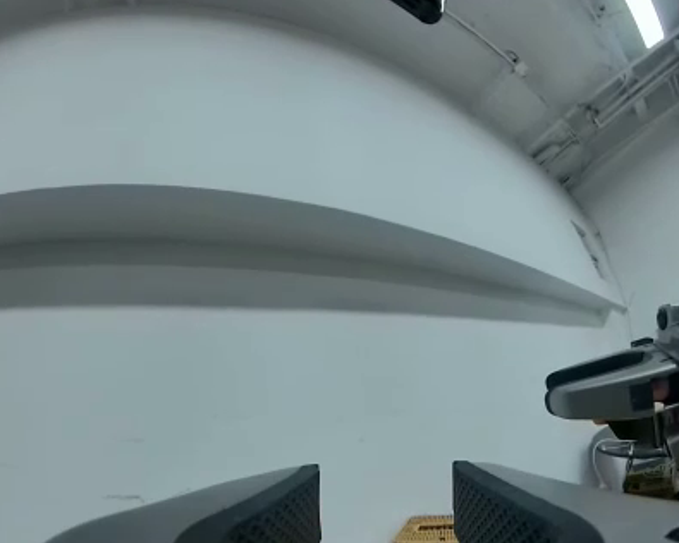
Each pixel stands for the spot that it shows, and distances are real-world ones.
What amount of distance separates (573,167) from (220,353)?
3229mm

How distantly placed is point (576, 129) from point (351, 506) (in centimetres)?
299.8

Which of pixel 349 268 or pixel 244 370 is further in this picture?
pixel 349 268

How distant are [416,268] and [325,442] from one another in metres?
0.524

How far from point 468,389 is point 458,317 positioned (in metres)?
0.220

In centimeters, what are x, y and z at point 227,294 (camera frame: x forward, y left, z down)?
(51.3, 22.1, 4.0)

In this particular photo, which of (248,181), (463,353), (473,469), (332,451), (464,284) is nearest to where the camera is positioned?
(473,469)

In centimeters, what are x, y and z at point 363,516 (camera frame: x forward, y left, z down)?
(35.8, -2.5, 46.3)

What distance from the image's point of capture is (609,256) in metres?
1.749

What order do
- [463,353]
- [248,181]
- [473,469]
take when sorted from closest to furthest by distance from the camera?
1. [473,469]
2. [248,181]
3. [463,353]

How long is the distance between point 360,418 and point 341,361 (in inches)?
4.92

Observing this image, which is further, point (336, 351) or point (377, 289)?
point (377, 289)

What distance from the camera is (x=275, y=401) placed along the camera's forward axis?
0.437m

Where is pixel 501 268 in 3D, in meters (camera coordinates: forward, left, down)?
(0.772, -0.534, -0.030)

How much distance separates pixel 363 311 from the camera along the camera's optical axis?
0.601 meters

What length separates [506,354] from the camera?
0.712 m

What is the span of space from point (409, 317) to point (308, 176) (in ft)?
1.336

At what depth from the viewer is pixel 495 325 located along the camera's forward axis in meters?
0.762

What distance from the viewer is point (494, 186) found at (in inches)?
39.33

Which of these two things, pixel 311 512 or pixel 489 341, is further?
pixel 489 341

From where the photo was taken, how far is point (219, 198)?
1.529 feet

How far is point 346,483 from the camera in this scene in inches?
15.25

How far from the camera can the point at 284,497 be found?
0.209ft
